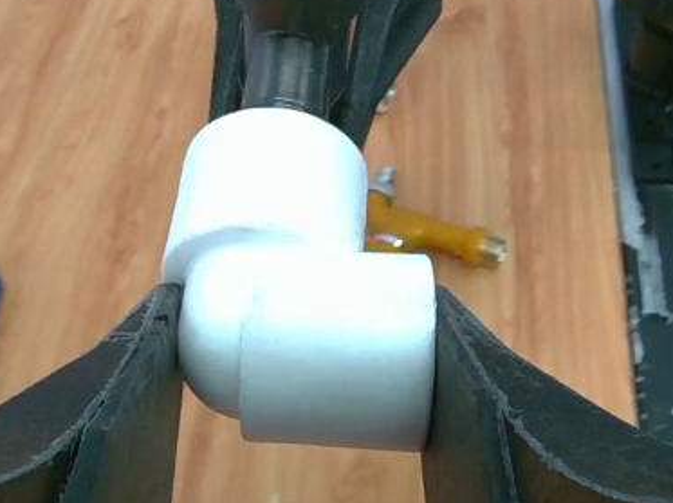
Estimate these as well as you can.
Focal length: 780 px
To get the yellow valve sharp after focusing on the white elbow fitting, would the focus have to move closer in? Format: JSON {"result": "no"}
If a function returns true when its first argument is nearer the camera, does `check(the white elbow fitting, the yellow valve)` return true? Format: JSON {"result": "yes"}
